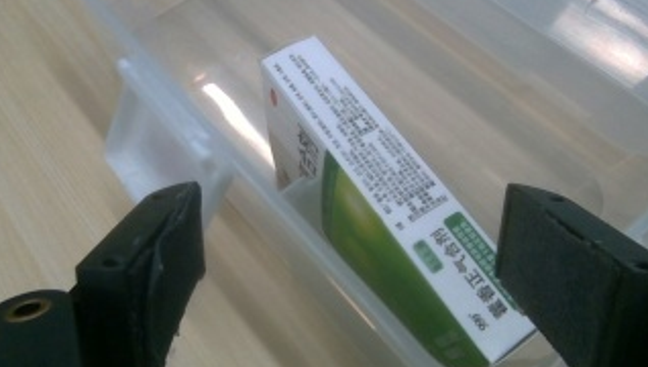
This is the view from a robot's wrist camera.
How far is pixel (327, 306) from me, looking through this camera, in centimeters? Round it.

24 centimeters

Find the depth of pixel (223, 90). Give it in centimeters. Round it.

30 centimeters

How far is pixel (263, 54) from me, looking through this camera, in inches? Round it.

12 inches

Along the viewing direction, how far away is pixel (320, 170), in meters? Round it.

0.18 meters

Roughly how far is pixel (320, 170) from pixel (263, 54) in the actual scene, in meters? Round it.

0.16 meters

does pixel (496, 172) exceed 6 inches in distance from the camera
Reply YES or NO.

YES

